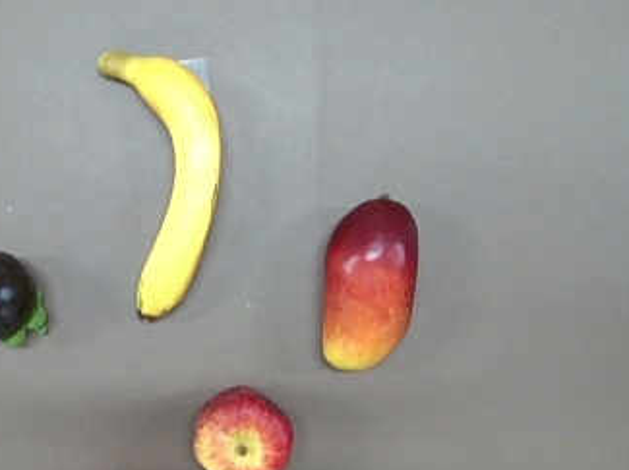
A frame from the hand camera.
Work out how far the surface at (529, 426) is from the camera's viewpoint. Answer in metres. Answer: 0.58
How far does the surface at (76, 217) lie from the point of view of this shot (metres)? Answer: 0.54
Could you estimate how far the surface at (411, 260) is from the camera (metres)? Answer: 0.51
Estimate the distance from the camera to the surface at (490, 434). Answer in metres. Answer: 0.58
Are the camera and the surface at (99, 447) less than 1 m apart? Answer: Yes.
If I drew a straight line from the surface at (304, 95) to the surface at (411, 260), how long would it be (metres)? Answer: 0.14
